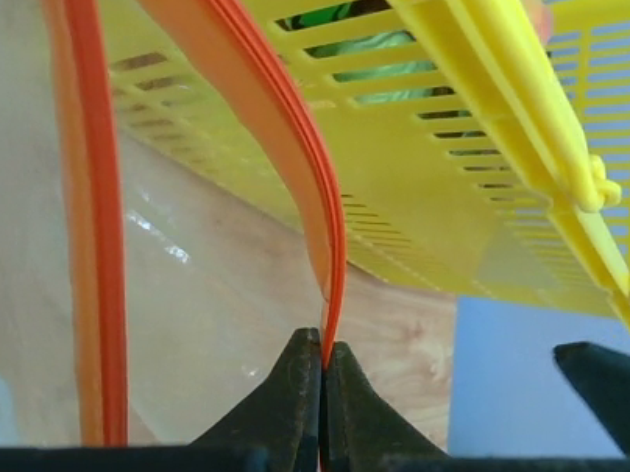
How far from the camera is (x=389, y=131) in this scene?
243mm

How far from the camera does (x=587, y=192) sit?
0.214 m

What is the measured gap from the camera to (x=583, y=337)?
0.702 m

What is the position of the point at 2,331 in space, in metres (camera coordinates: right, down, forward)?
(-0.148, 0.045, 0.287)

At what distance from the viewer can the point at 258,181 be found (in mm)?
383

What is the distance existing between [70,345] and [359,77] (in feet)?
0.682

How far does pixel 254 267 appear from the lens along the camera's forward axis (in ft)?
1.431

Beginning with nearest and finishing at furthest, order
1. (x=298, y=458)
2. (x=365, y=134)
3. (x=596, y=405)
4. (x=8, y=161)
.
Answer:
1. (x=298, y=458)
2. (x=596, y=405)
3. (x=365, y=134)
4. (x=8, y=161)

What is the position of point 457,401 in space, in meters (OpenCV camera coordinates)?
(0.186, 0.216, 0.779)

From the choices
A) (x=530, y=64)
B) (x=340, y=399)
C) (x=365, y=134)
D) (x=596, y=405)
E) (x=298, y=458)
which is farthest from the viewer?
(x=365, y=134)

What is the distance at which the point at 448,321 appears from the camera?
715 millimetres

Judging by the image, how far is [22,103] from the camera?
298 mm

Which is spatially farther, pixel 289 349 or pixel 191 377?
pixel 191 377

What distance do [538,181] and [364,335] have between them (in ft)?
1.162

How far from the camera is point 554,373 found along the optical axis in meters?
0.715

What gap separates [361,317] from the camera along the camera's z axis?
1.811 feet

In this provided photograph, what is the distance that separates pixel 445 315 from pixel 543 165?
51.4cm

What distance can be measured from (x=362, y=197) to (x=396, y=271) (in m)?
0.186

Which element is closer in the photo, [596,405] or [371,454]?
[371,454]

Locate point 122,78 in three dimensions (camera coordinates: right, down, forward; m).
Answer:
(-0.085, -0.069, 0.275)

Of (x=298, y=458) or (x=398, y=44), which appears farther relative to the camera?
(x=398, y=44)

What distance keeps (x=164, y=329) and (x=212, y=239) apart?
0.226ft

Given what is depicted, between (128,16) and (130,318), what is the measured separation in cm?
17.6
